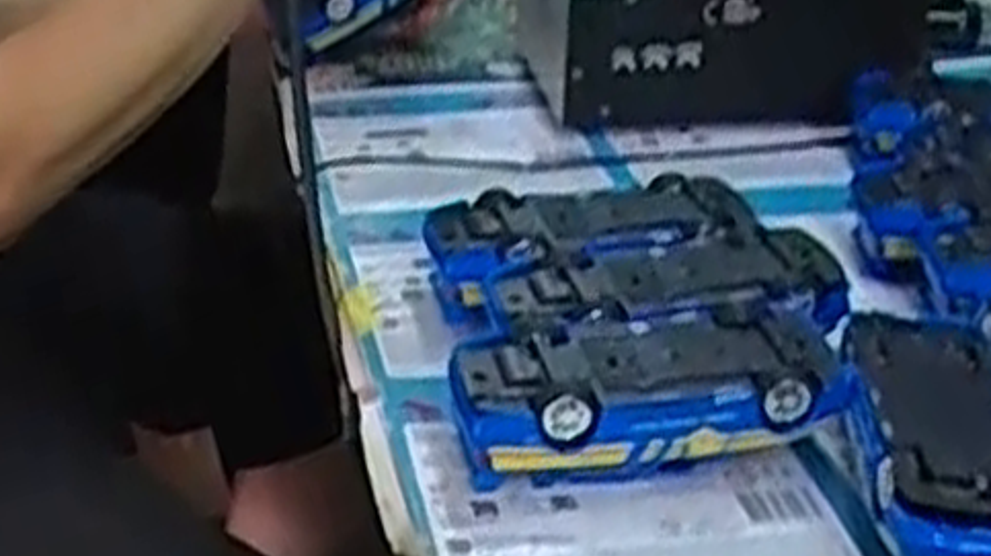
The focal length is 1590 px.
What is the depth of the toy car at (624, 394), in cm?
55.8
